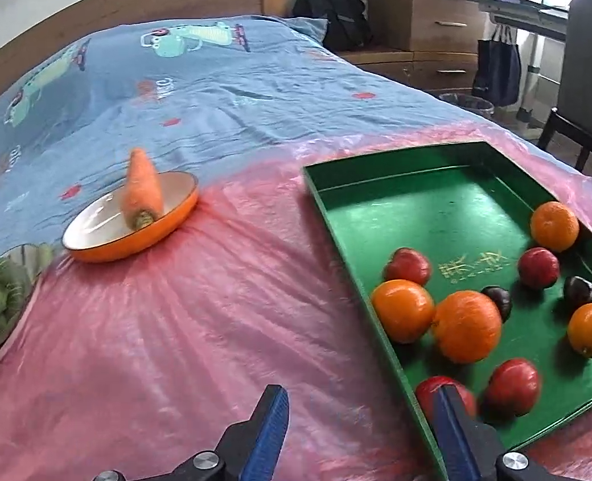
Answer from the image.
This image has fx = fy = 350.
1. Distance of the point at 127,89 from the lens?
Around 35.0 inches.
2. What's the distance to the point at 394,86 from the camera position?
Around 27.0 inches.
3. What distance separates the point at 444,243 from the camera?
Around 10.8 inches.
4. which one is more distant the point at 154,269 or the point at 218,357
The point at 154,269.
